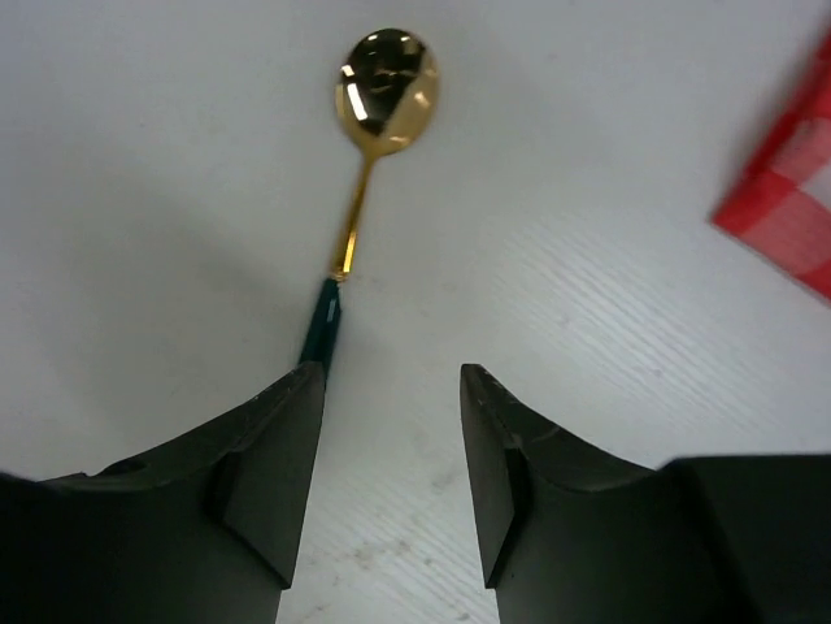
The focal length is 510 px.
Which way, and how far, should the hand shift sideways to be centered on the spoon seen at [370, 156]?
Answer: 1.4 cm left, approximately.
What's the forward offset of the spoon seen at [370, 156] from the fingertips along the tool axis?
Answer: Roughly 10.5 cm.
